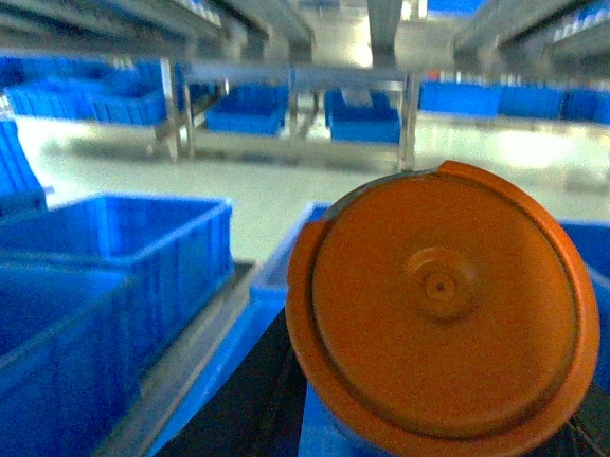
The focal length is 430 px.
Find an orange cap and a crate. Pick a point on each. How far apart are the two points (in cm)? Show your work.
Orange cap: pixel (481, 378), depth ≈ 6.2 cm
Crate: pixel (69, 378), depth ≈ 41.1 cm
Offset in the image plane ≈ 31.9 cm
Depth offset = 41.1 − 6.2 = 34.9 cm
Straight-line distance = √(offset in the image plane² + depth offset²) = √(31.9² + 34.9²) = 47.3 cm
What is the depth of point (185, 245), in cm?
70.2
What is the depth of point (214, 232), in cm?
82.5
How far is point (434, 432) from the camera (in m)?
0.06
